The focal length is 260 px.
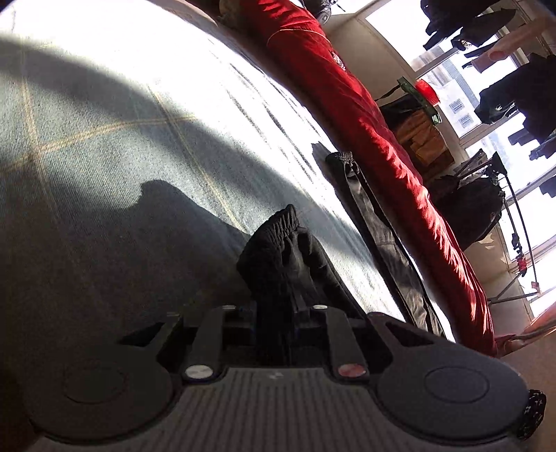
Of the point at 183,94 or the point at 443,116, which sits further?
the point at 443,116

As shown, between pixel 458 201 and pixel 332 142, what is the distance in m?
1.529

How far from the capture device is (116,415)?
0.042 meters

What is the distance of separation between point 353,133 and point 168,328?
0.713 metres

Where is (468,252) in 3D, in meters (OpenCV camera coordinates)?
(2.108, 0.189, 2.248)

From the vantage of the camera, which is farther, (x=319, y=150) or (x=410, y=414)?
(x=319, y=150)

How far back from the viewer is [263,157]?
325 mm

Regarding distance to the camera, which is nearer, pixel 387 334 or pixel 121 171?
pixel 387 334

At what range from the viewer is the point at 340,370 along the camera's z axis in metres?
0.061

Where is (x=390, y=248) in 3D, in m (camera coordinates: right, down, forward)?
(0.260, 0.029, 0.544)

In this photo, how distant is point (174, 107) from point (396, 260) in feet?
1.702

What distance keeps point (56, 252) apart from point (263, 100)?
426mm

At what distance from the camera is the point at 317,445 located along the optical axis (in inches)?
1.59

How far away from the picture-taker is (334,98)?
0.653 m

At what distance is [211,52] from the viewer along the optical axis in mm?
395

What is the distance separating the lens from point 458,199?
5.171 feet

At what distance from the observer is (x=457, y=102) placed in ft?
5.659

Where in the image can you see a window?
(485, 83)
